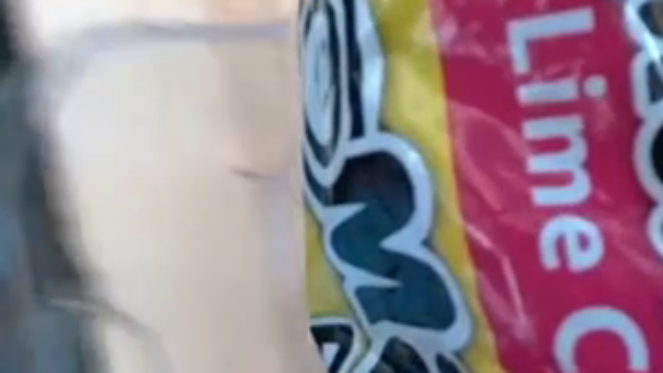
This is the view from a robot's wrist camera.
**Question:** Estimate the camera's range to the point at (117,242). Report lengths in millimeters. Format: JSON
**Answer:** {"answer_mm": 262}

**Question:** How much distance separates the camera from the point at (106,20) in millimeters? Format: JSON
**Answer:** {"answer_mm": 268}

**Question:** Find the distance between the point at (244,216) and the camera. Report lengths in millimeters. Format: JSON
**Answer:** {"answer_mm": 248}

